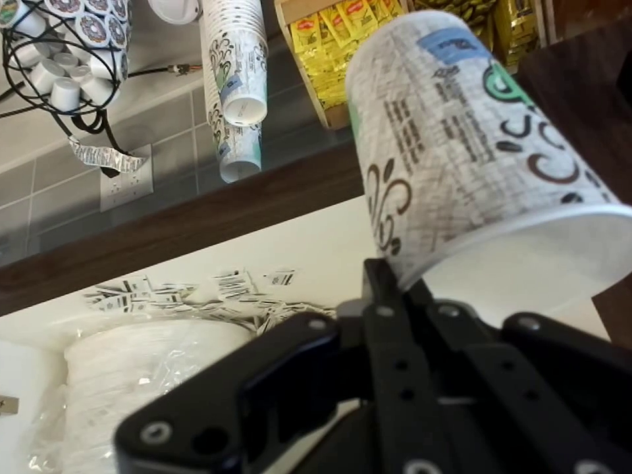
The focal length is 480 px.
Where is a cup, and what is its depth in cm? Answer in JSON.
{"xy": [504, 226], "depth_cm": 12.8}
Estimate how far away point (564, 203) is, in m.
0.129
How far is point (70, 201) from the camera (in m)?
0.981
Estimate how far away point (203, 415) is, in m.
0.089
